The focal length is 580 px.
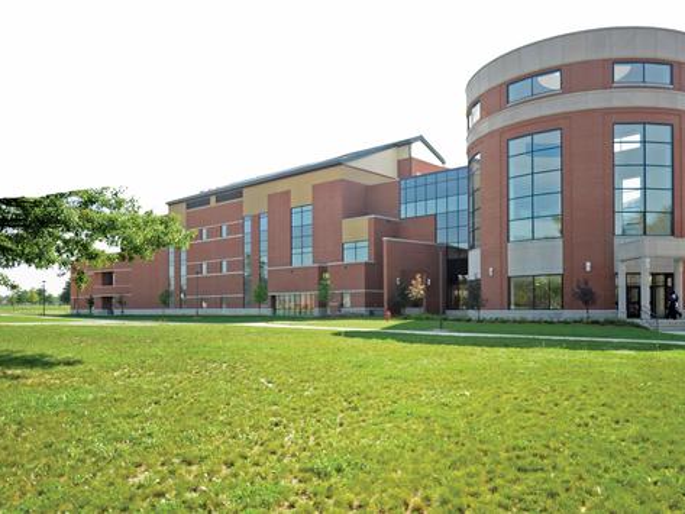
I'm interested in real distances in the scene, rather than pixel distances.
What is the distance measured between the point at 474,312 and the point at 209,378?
33680 mm

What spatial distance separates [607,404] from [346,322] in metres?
33.3

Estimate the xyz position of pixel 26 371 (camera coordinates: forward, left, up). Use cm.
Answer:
(1599, 828, -301)

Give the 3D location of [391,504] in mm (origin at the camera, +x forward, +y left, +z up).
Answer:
(6936, -592, -2956)

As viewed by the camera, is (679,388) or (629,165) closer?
(679,388)

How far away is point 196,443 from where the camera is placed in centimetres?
926

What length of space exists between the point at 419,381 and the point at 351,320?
33.8 m

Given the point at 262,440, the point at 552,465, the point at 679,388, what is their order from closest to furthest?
the point at 552,465, the point at 262,440, the point at 679,388

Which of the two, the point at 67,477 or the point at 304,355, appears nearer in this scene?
the point at 67,477

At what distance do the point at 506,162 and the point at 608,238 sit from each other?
30.7ft

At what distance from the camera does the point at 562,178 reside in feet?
130

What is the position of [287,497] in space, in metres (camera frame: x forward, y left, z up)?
(7.32, 0.68, -2.99)

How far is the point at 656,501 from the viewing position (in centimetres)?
664

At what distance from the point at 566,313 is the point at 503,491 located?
1332 inches

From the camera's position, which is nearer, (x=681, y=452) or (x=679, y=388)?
(x=681, y=452)

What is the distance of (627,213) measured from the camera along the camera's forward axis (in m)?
37.9

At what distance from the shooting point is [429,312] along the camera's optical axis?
59.9m

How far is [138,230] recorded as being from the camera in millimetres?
20197

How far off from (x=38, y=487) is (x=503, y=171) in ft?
129

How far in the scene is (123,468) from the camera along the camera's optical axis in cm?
845

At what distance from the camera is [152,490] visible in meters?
7.74

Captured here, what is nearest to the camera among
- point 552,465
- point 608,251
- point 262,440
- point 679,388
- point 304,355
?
point 552,465

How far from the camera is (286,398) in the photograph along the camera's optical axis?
11.7 meters
